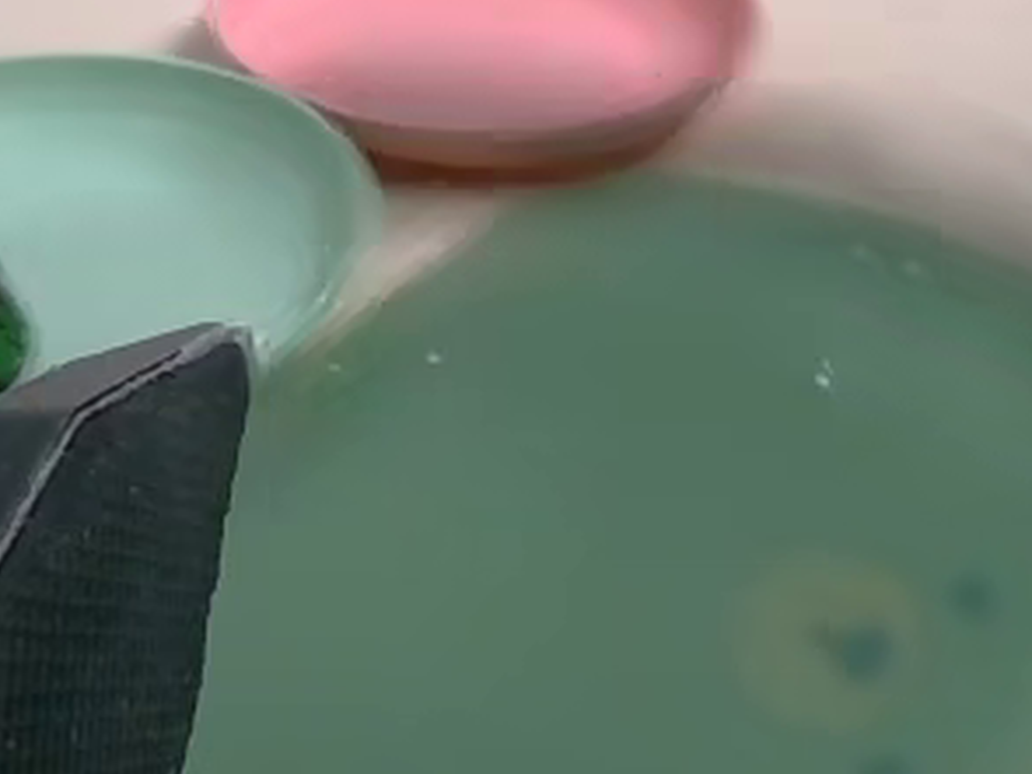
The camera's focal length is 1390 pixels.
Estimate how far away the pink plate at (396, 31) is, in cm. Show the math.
True span ≈ 18.4 cm
Edges: (211, 6), (728, 78)
Span in the image = √((728 - 211)² + (78 - 6)²) = 522 px
Depth = focal length × true span / span in the image = 1390 × 18.4 / 522 = 49.0 cm
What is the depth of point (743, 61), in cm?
46.4
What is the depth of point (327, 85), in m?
0.465
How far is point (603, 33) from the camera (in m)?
0.515
